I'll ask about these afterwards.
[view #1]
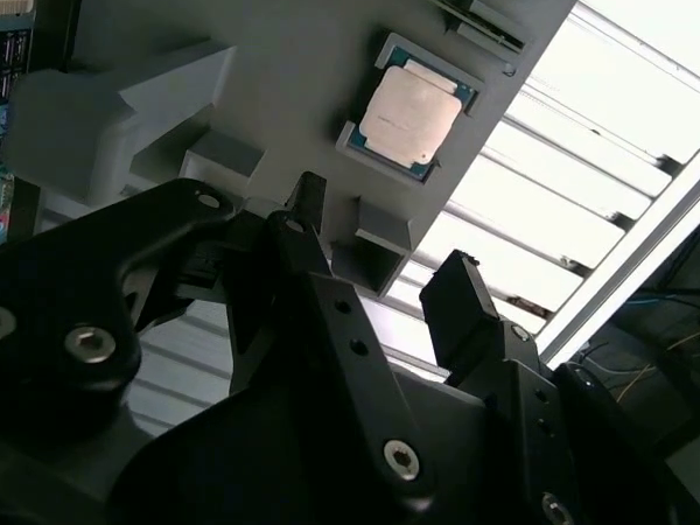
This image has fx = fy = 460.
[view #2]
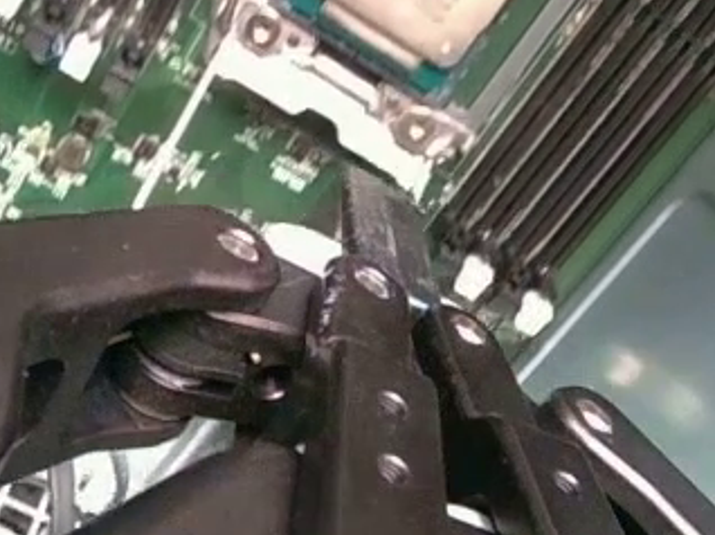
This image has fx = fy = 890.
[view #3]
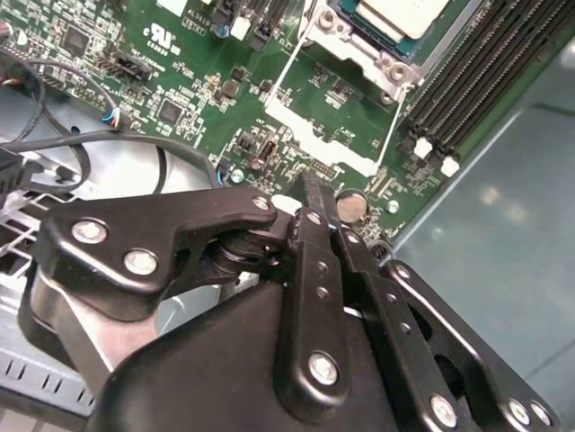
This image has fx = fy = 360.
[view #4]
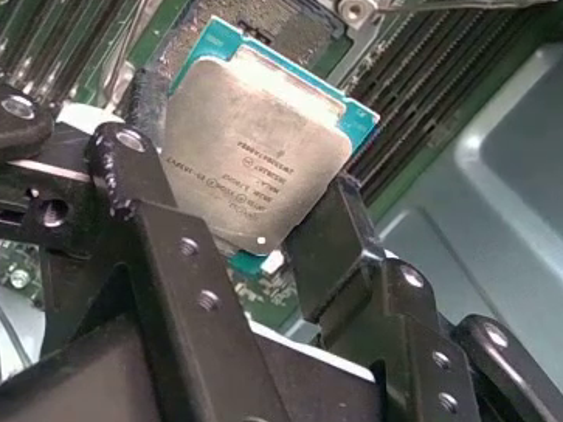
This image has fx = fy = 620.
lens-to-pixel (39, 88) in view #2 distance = 23.0cm
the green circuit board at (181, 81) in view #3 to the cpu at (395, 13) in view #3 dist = 12.0cm
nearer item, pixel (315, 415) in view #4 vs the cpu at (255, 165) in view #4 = pixel (315, 415) in view #4
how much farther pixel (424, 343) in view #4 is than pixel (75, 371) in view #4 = 3.6cm
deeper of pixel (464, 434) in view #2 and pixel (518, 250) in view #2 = pixel (518, 250) in view #2
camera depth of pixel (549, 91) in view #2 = 23.3cm
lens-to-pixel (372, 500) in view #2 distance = 7.6cm
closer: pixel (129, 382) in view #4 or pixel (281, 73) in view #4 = pixel (129, 382) in view #4
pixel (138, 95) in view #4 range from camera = 13.5cm
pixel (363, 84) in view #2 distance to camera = 22.8cm
